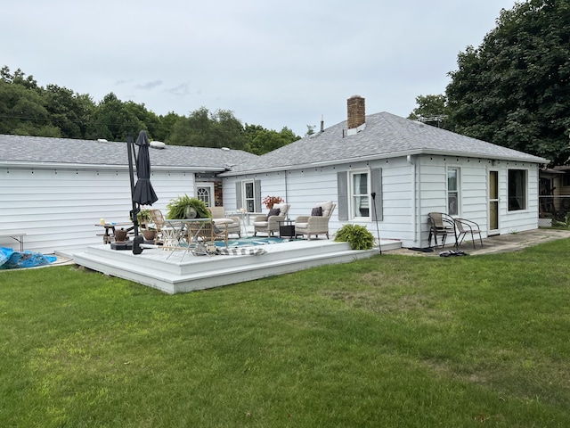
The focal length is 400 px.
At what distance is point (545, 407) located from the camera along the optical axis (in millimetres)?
2641

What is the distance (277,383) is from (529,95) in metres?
20.8

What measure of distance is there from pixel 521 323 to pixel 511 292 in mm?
1252

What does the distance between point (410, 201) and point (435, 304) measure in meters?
4.77

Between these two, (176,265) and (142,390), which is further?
(176,265)

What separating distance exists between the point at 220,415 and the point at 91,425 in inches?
32.1

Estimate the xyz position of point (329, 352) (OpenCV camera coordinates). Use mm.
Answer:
(392, 1232, 3584)

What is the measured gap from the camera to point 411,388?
2.93m

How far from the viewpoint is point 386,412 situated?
103 inches

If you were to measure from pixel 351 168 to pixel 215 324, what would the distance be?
7329mm

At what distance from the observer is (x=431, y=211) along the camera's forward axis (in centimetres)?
963

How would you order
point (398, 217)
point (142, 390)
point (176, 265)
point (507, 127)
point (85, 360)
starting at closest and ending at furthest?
point (142, 390) < point (85, 360) < point (176, 265) < point (398, 217) < point (507, 127)

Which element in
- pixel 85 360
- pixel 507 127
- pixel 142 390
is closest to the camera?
pixel 142 390

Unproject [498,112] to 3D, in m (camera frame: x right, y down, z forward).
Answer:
(10.79, -5.11, 20.38)

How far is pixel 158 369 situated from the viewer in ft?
11.0

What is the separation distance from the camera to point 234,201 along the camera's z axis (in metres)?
14.9

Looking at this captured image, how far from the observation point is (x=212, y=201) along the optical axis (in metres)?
15.2

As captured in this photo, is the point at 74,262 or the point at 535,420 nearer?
the point at 535,420

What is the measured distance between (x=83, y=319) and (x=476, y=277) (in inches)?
220

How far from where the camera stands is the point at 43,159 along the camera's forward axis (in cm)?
1084

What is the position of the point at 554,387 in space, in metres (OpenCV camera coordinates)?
(1.96, 1.26, 2.93)

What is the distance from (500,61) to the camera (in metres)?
19.7

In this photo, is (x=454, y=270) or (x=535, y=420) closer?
(x=535, y=420)
